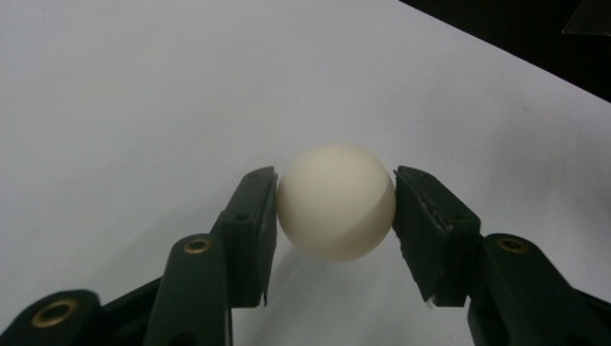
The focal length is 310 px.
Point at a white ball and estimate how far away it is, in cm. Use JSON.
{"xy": [336, 189], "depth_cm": 7.7}
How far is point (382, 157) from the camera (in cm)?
19.2
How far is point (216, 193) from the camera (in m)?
0.15
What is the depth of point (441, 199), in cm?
7.4
